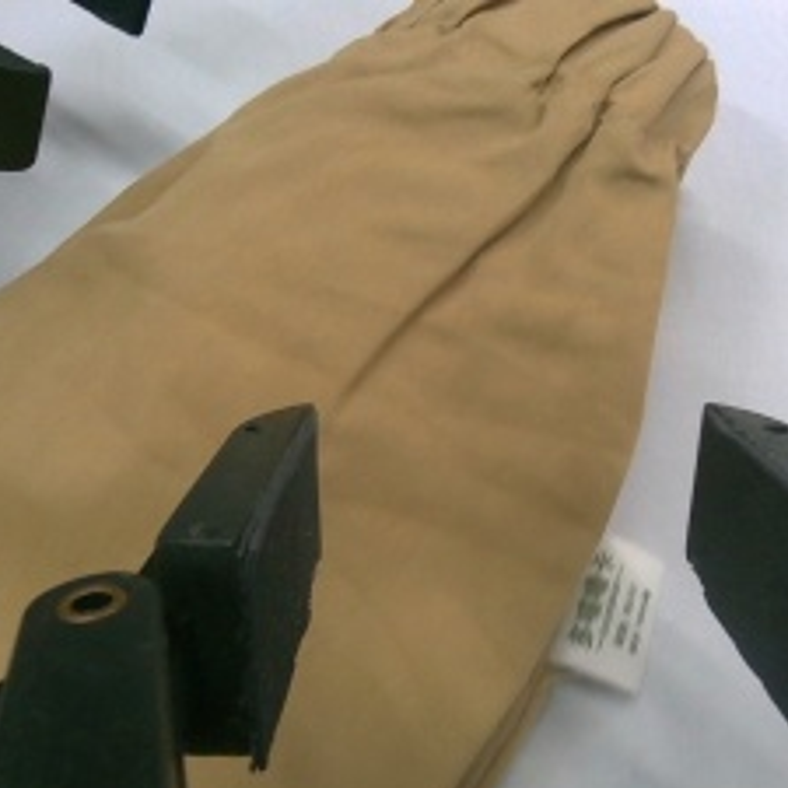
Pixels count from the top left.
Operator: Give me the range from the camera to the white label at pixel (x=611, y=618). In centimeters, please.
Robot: Its depth is about 13.9 centimeters.
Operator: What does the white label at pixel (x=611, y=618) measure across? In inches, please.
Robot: Around 0.5 inches across.
